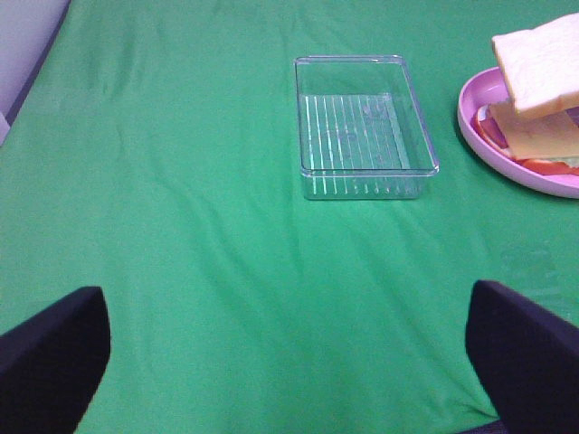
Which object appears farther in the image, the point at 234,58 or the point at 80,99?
the point at 234,58

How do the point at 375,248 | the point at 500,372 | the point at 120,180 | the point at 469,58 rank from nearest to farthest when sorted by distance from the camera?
the point at 500,372 → the point at 375,248 → the point at 120,180 → the point at 469,58

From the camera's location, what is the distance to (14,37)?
0.56 metres

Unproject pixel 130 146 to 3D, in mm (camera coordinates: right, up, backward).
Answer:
(-175, 56, -499)

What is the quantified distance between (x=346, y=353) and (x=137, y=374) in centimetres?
16.3

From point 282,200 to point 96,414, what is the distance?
242 mm

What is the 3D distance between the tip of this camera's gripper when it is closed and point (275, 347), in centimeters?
25.6

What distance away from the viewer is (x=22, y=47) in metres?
0.58

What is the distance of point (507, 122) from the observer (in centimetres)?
50.2

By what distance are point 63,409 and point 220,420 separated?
25.5 cm

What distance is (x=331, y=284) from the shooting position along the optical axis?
398mm

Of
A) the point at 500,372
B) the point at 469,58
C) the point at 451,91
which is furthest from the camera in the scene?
the point at 469,58

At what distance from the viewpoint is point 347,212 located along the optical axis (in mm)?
450

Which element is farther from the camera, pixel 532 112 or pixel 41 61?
pixel 41 61

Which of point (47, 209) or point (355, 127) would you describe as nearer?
point (47, 209)

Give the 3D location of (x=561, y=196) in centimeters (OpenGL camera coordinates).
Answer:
(28.5, 0.1, -47.0)

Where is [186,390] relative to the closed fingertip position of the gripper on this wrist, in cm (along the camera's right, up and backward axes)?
(-7.6, -11.3, -21.7)

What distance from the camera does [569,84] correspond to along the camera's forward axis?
41.9 cm

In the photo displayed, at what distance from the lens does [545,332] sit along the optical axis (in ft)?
0.30

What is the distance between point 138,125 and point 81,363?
0.45m

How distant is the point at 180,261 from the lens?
1.339 ft

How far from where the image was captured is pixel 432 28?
675 mm

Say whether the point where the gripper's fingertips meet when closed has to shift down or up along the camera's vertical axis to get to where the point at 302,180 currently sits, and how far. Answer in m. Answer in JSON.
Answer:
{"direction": "up", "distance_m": 0.049}

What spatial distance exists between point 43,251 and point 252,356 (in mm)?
217

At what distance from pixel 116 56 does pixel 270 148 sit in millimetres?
272

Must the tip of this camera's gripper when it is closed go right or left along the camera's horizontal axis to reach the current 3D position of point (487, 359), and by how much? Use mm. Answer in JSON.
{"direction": "right", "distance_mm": 50}

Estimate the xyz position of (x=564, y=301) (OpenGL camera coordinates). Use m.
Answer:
(0.242, -0.091, -0.394)
